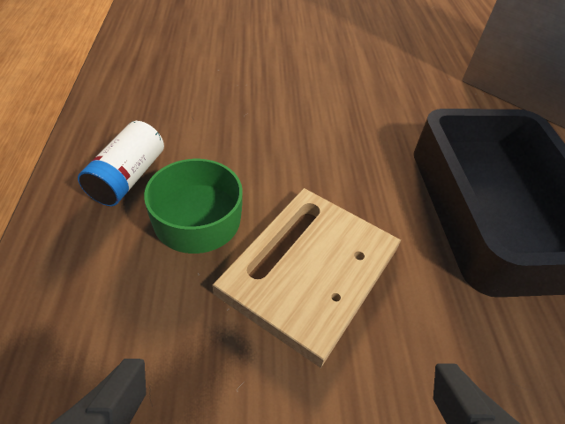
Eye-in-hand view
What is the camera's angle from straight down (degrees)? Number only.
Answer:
41
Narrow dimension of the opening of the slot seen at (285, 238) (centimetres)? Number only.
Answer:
1.1
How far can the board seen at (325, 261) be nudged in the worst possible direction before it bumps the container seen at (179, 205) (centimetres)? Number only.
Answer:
1.4
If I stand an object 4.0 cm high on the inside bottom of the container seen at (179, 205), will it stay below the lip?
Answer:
no
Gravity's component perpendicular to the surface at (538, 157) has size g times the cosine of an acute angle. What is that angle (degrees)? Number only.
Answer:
90
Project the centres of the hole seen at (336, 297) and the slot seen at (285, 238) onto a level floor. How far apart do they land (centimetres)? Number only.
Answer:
4.3
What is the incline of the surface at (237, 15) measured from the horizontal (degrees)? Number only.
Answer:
0
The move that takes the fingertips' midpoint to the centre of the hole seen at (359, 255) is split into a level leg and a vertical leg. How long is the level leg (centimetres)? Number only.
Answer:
10.0
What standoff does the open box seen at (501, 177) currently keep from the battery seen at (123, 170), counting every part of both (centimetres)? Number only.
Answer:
16.8
